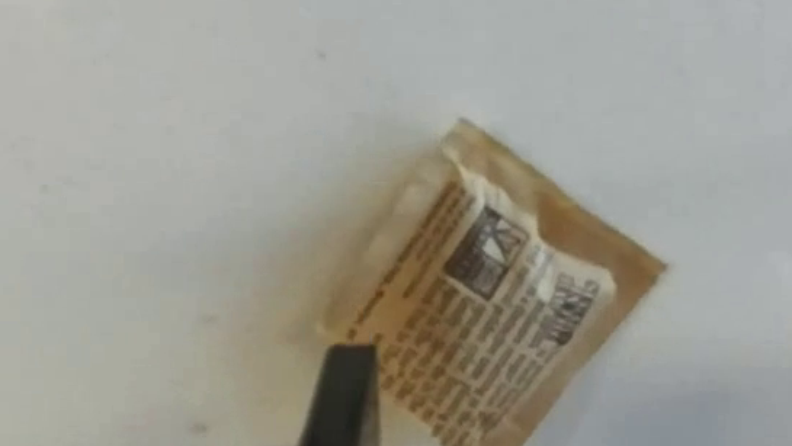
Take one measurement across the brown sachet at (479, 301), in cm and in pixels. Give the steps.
Actual size ≈ 4.8 cm
Edge pixels: (376, 216), (573, 378)
Size in the image = √((573 - 376)² + (378 - 216)²) = 255 px
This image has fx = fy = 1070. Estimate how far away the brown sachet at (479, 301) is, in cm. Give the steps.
Distance = focal length · actual size / size in the image = 1070 · 4.8 / 255 = 20.1 cm
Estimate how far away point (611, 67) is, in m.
0.184
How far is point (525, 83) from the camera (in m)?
0.185
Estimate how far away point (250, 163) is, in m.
0.192
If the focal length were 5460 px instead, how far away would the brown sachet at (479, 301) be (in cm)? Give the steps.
Distance = focal length · actual size / size in the image = 5460 · 4.8 / 255 = 102.8 cm
